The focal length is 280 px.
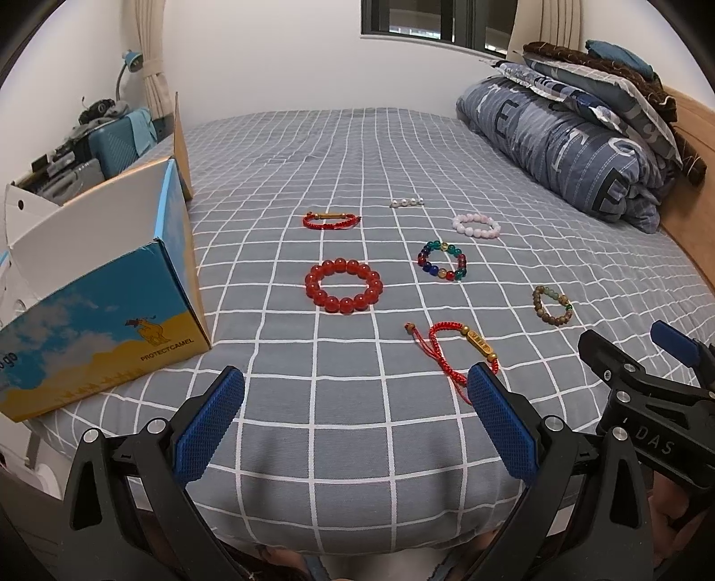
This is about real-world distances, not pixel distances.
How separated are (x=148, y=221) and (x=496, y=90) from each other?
3.778 feet

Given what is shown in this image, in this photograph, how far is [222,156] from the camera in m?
0.722

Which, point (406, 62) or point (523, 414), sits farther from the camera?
point (406, 62)

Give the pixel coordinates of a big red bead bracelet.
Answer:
[343,286]

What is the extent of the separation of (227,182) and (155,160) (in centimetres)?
64.4

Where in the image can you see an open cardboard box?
(102, 286)

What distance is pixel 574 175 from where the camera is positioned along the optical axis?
470 millimetres

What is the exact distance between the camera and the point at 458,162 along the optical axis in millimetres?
694

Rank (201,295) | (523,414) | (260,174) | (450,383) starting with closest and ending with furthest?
(523,414) < (450,383) < (201,295) < (260,174)

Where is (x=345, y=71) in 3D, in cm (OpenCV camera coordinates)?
(-4.3, -97.7, 91.8)

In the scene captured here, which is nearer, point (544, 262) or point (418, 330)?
point (418, 330)

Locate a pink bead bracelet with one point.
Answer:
(477, 225)

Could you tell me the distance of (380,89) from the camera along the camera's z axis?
38.61 inches

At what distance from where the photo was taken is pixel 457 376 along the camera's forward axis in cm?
18.7

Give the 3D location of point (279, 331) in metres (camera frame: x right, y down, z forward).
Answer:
(-0.065, 0.032, 0.226)

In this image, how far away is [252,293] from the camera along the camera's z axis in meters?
0.261

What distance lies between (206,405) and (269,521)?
0.371 feet

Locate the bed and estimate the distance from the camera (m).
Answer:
(357,147), 0.746 m

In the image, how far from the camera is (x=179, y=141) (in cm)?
32.4

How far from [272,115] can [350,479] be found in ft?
4.229

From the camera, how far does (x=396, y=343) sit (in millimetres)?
218

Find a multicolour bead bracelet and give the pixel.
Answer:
(443,260)
